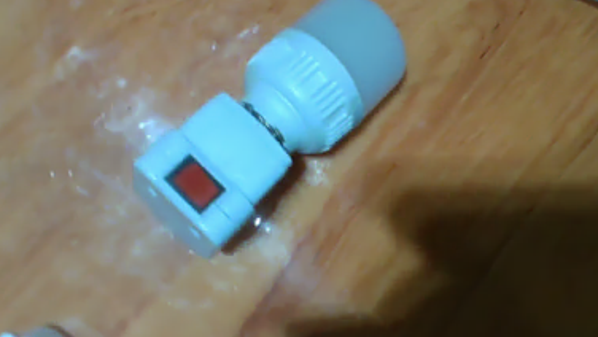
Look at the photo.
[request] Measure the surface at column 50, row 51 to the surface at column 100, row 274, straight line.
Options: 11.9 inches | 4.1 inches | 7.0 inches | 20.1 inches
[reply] 4.1 inches
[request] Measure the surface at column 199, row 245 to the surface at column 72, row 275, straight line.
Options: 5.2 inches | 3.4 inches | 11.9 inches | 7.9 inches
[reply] 3.4 inches
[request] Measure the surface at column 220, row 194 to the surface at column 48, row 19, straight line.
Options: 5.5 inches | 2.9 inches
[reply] 5.5 inches
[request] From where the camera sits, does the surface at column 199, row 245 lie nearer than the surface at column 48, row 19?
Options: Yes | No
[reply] Yes
